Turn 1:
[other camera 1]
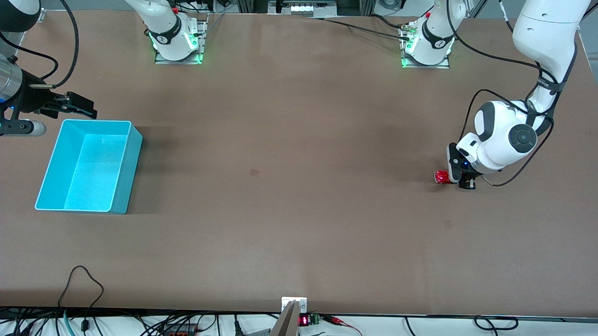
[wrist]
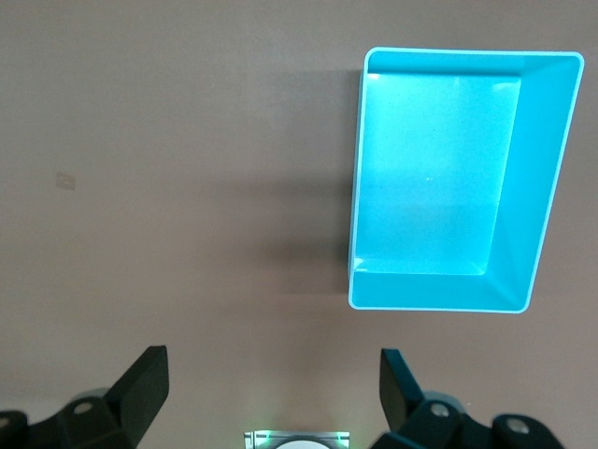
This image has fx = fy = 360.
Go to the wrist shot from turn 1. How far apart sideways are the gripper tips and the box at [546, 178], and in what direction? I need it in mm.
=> Right 316mm.
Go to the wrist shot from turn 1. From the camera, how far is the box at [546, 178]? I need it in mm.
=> 441mm.
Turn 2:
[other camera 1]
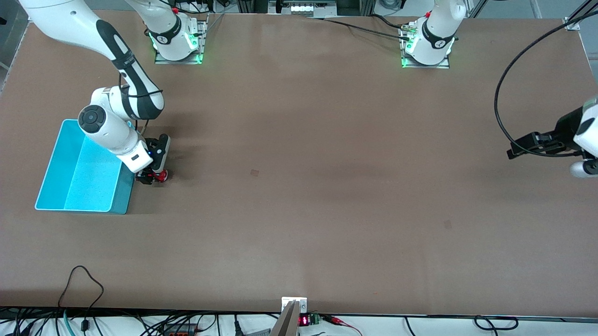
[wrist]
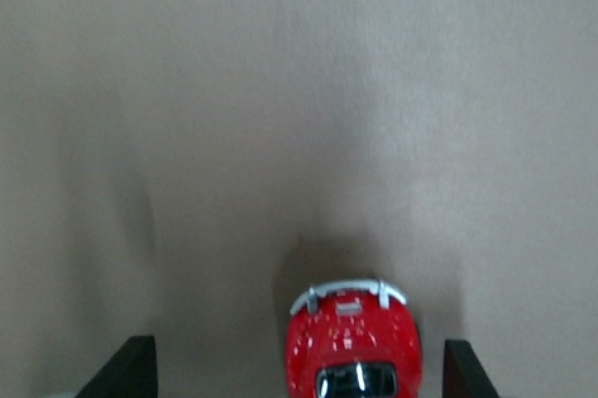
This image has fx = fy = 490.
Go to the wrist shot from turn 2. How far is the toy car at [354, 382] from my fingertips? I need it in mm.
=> 30mm.
